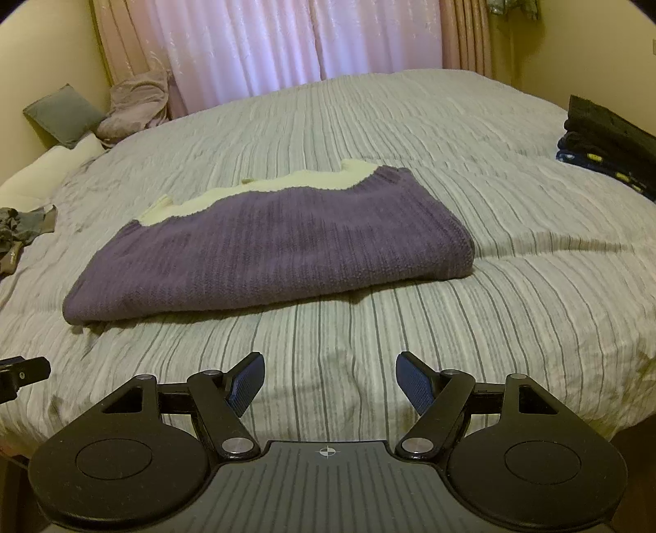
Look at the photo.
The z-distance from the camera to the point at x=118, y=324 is 0.25 m.
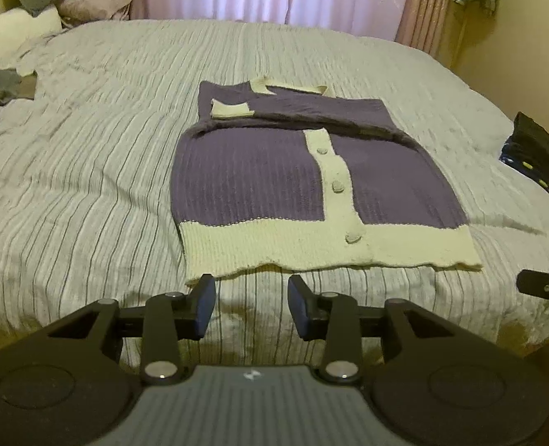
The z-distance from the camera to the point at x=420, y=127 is 0.66 m.
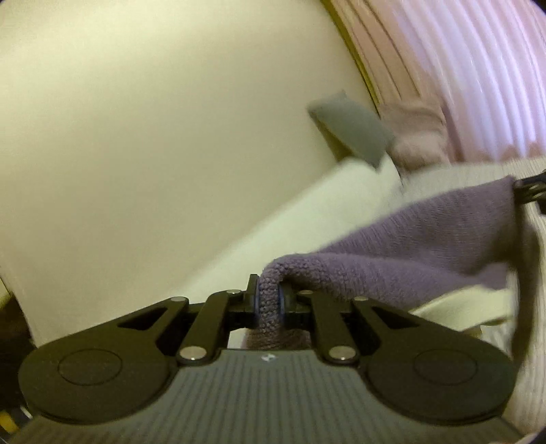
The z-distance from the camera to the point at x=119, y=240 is 0.53 m.
